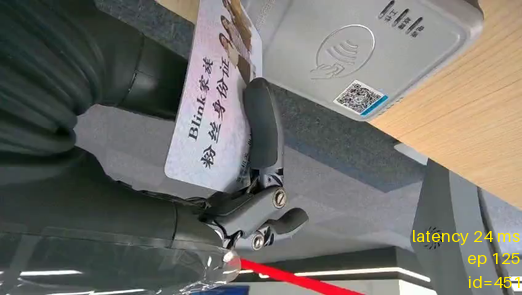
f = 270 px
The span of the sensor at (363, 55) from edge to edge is 28 mm.
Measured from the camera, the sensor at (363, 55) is 140 mm away.
